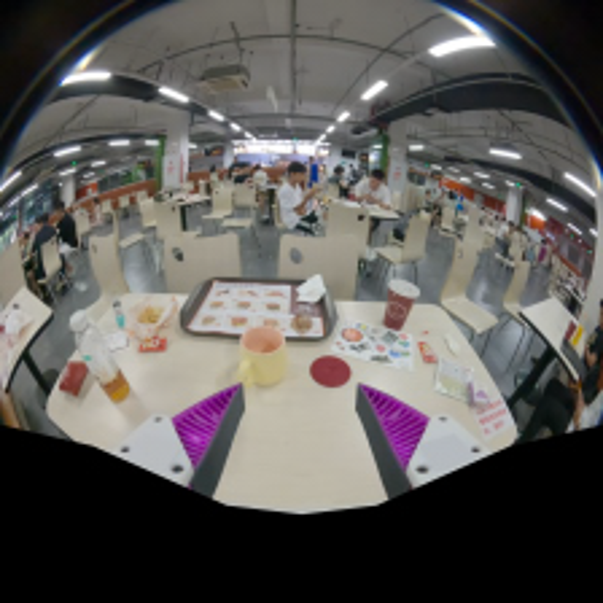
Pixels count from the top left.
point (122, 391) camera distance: 35cm
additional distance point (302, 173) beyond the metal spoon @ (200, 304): not in the image
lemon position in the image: not in view
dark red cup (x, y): (402, 305)
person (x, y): (292, 197)
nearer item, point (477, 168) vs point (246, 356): point (246, 356)
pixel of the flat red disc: (329, 372)
